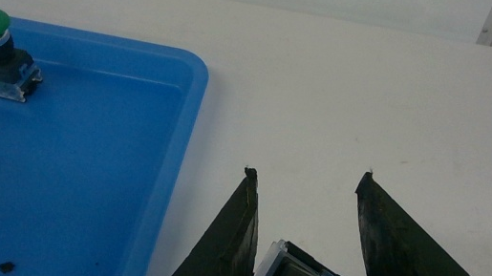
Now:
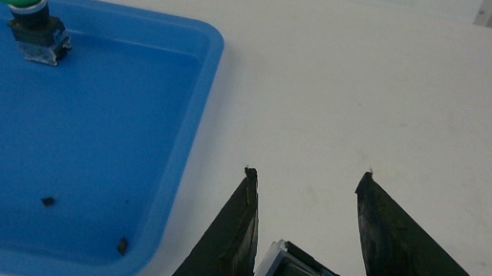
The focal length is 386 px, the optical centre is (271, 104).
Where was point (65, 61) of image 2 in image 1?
[34, 96]
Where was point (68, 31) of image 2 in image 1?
[40, 62]
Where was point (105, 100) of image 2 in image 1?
[78, 141]
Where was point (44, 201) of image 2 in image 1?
[1, 267]
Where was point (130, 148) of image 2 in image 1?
[103, 198]
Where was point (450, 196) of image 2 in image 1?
[458, 243]
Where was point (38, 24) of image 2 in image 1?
[1, 59]
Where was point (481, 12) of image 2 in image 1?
[484, 30]
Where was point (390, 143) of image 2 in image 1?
[391, 183]
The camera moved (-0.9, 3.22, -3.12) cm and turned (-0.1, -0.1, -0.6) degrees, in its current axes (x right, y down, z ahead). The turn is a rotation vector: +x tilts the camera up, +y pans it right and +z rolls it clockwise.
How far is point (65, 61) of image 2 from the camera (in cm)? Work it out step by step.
In image 1: (34, 96)
Lens distortion: small
Corrected for the turn = (34, 96) rotated by (0.1, 0.1, 0.6) degrees = (35, 93)
Shift in y = 93 - 61 = 32 px
Pixels from centre = 93 - 104 = -11 px
Depth = (focal length × move down - pixels from centre × move ahead) / shift = (386 × 3.22 - (-11) × (-3.12)) / 32 = (1242.92 - 34.32) / 32 = 1208.6 / 32 = 37.8 cm
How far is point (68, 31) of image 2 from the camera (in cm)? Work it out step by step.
In image 1: (40, 62)
Lens distortion: small
Corrected for the turn = (40, 62) rotated by (0.1, 0.1, 0.6) degrees = (41, 59)
Shift in y = 59 - 31 = 28 px
Pixels from centre = 59 - 104 = -45 px
Depth = (focal length × move down - pixels from centre × move ahead) / shift = (386 × 3.22 - (-45) × (-3.12)) / 28 = (1242.92 - 140.4) / 28 = 1102.52 / 28 = 39.4 cm
